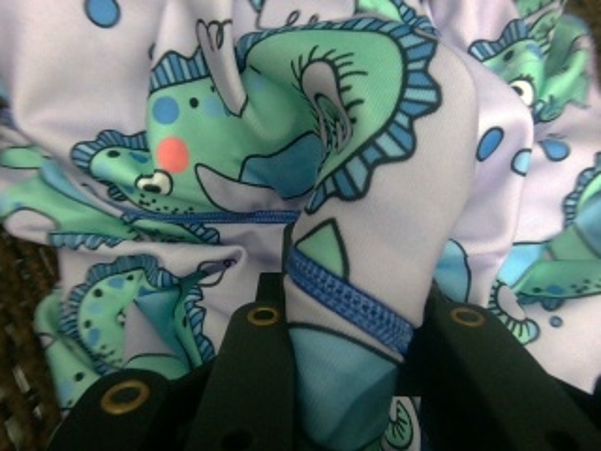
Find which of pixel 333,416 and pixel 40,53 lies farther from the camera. pixel 40,53
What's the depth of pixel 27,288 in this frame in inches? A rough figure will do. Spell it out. six inches
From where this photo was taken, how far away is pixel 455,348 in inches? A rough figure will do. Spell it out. three inches
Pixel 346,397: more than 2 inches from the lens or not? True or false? true
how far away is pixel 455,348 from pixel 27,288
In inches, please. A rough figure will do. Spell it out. six inches
